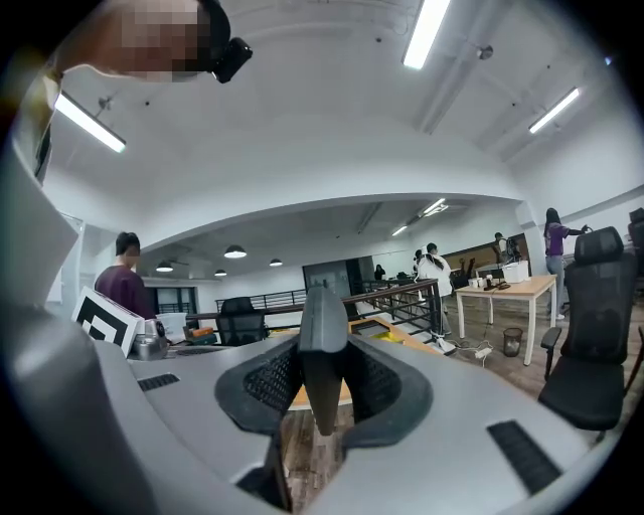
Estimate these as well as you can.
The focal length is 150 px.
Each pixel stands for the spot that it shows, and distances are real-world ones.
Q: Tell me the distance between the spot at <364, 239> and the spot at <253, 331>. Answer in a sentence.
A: Measured in 3D, the distance from the spot at <364, 239> to the spot at <253, 331> is 20.3 feet.
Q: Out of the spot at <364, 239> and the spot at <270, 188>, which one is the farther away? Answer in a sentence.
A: Measured from the camera, the farther of the spot at <364, 239> and the spot at <270, 188> is the spot at <364, 239>.
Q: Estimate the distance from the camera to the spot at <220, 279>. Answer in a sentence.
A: Relative to the camera, the spot at <220, 279> sits at a depth of 22.3 feet.
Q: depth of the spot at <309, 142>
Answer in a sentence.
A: The photo places the spot at <309, 142> at a depth of 6.4 feet.
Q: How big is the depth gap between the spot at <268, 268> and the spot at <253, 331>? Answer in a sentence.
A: The spot at <268, 268> sits deeper in the scene than the spot at <253, 331>, by 18.3 feet.
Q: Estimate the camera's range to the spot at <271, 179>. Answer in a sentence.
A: Along the camera's viewing axis, the spot at <271, 179> is 6.1 feet out.
